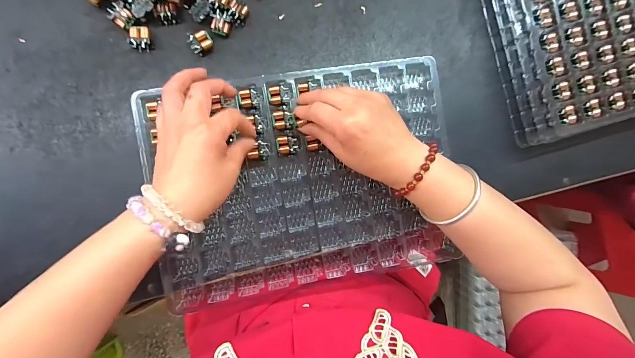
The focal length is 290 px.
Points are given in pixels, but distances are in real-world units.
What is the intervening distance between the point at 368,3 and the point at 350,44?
0.054 metres

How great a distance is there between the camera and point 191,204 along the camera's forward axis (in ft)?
0.766

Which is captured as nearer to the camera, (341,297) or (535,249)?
(535,249)

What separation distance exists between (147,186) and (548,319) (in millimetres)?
345

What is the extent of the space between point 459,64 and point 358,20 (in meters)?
0.137

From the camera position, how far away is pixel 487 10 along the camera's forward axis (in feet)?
1.159

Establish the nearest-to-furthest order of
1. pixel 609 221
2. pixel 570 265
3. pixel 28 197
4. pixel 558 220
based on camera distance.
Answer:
pixel 570 265 < pixel 28 197 < pixel 609 221 < pixel 558 220

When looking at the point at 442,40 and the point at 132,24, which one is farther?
the point at 442,40

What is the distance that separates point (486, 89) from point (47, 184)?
51.7cm

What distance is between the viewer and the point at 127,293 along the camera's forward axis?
0.789 feet

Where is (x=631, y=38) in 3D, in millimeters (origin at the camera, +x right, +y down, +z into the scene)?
(366, -164, 335)

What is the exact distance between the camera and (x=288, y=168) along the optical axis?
1.083 feet

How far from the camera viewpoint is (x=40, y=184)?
0.298 m

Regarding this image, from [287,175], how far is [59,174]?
23.9 centimetres

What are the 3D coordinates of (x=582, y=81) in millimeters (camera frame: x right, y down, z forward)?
(303, -111, 328)

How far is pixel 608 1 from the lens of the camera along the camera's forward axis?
0.328 metres

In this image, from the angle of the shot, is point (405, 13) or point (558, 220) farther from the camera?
point (558, 220)

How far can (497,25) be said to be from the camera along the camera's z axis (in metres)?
0.347

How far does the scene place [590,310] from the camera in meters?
0.241

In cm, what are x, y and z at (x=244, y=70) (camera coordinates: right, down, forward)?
(-8.2, -12.1, 32.3)

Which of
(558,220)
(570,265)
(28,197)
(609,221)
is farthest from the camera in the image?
(558,220)

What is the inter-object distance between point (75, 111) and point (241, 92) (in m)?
0.175

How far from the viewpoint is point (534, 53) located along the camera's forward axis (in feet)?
1.060
